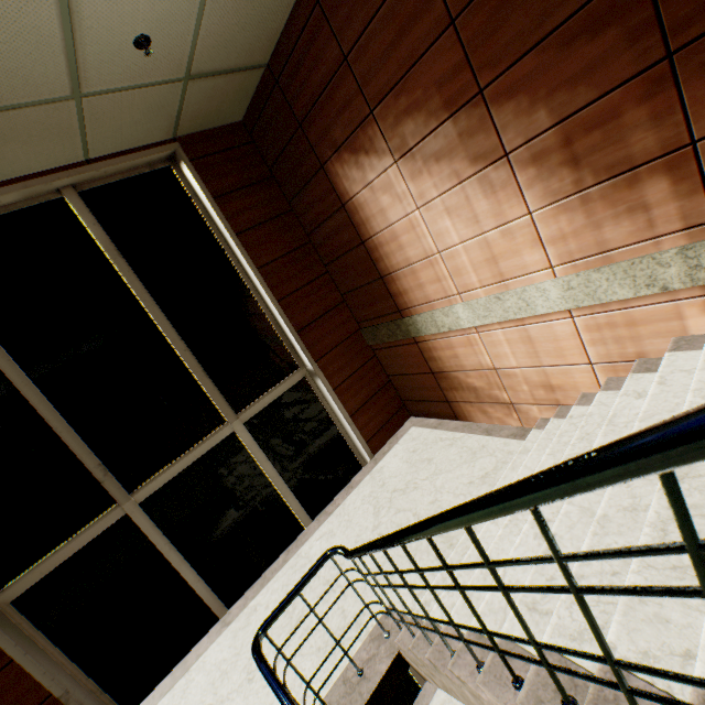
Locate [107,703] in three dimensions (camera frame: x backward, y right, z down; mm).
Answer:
(-3602, -2504, 3585)

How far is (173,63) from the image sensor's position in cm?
319

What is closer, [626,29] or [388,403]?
[626,29]

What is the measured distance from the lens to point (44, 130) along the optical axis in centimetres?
310

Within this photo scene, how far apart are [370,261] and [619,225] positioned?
2.64 m

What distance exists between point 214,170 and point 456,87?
3.14m

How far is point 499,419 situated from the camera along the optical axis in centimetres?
452

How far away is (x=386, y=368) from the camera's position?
5.69 m

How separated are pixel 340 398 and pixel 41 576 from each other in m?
3.70

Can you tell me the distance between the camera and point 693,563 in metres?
0.57

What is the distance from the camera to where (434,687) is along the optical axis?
550 cm

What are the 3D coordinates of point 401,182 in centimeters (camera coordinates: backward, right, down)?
(-360, 50, -174)

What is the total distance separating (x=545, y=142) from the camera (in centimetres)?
259

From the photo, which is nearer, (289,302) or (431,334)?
(431,334)

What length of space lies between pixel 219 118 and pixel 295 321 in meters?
2.69

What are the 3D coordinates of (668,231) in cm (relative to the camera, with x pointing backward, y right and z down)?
(-239, 214, -82)

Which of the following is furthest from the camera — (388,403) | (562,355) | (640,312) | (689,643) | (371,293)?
(388,403)

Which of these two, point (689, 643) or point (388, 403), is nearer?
point (689, 643)

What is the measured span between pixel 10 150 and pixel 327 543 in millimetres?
5046

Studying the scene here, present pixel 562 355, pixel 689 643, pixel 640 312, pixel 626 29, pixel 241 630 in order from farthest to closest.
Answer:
pixel 241 630, pixel 562 355, pixel 640 312, pixel 626 29, pixel 689 643

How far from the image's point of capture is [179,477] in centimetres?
415

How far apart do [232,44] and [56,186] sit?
2.32 metres

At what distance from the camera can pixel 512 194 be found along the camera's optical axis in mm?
2936
